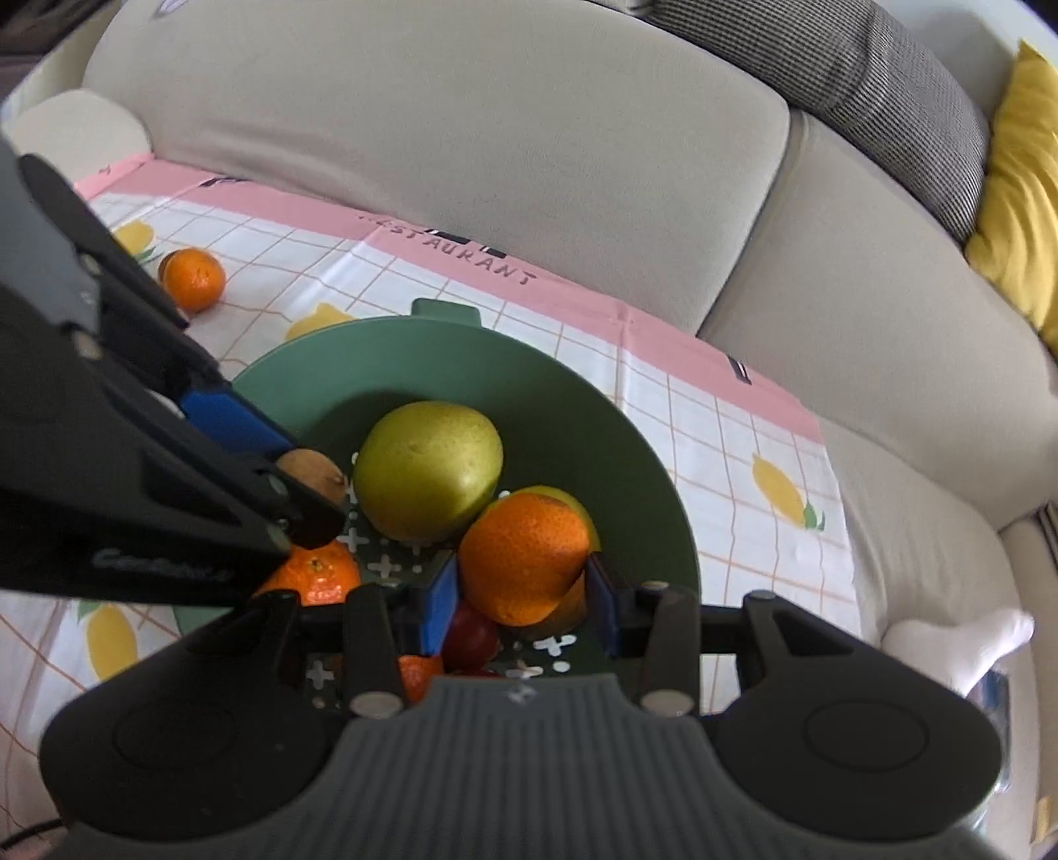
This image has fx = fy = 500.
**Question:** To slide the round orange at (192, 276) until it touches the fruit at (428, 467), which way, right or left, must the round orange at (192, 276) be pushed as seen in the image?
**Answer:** Right.

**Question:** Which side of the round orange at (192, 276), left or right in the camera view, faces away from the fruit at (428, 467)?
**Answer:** Left.

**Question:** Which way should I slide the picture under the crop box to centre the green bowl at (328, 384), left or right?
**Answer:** Right.

